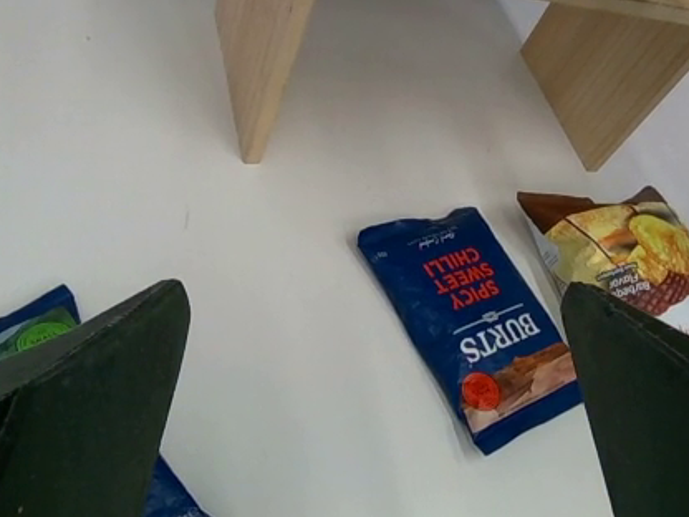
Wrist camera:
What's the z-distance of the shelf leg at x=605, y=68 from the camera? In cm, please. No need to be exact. 70 cm
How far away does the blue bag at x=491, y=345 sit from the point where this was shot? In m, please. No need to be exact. 0.50 m
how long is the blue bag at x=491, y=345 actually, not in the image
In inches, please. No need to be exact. 8 in
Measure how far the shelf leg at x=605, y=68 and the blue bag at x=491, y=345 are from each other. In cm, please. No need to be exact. 36 cm
